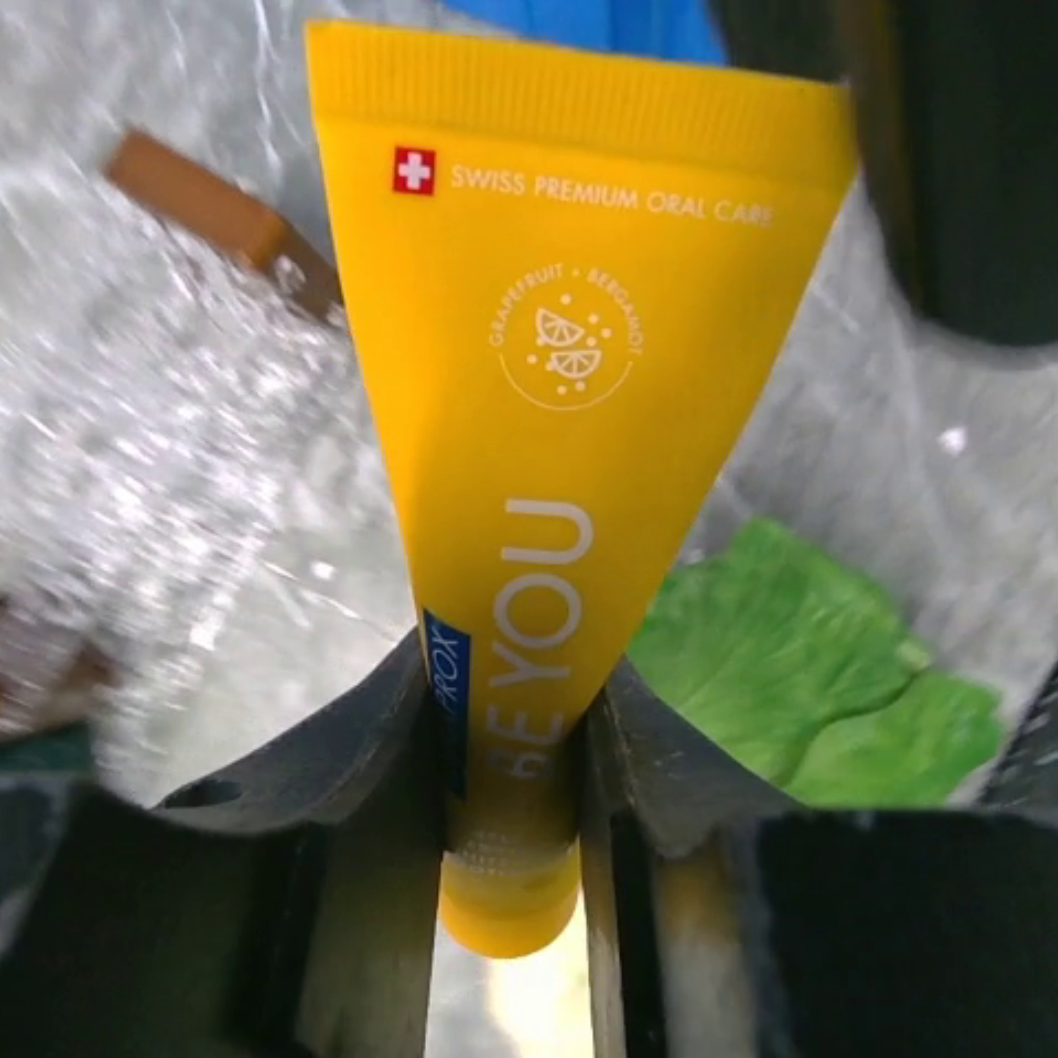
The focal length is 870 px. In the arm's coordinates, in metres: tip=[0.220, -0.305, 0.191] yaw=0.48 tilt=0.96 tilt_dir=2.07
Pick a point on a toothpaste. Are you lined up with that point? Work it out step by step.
Toothpaste: pixel (558, 441)
Going straight down, the gripper lands at: (520, 637)
Offset right in the picture ~ 0.009 m
Offset up in the picture ~ 0.021 m
Picture right, in the arm's axes = (cos(yaw), sin(yaw)) = (cos(0.48), sin(0.48)) = (0.887, 0.462)
Picture up, in the arm's axes = (-sin(yaw), cos(yaw)) = (-0.462, 0.887)
Move = offset right * picture right + offset up * picture up = 0.009 * (0.887, 0.462) + 0.021 * (-0.462, 0.887) = (-0.002, 0.023) m
Target = tip + move = (0.220, -0.305) + (-0.002, 0.023) = (0.218, -0.282) m
Distance to move = sqrt((-0.002)**2 + 0.023**2) = 0.023 m
Lined up (within 0.02 m)? 0.023 >= 0.02, so no
